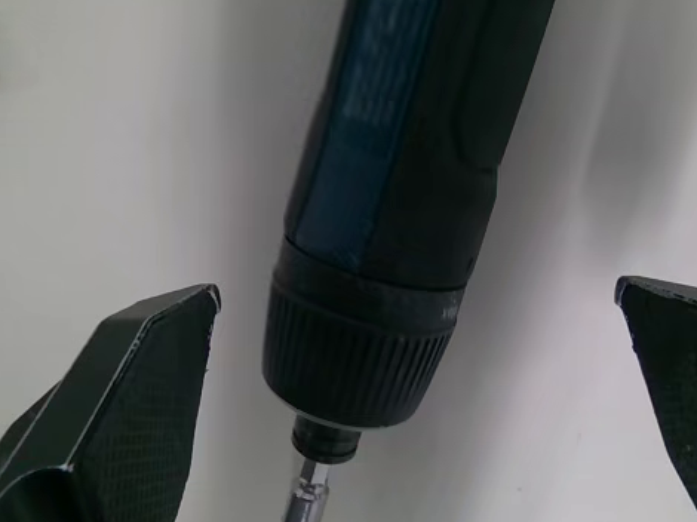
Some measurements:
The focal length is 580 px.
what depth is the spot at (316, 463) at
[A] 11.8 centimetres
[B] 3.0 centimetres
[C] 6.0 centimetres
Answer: A
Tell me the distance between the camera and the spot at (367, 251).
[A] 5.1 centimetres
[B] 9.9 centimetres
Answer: B
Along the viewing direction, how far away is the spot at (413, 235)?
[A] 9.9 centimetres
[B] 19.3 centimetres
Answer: A
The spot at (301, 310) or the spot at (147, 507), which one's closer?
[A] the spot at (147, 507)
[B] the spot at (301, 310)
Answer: A
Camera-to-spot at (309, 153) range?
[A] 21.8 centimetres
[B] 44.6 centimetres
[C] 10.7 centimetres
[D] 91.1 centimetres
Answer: C
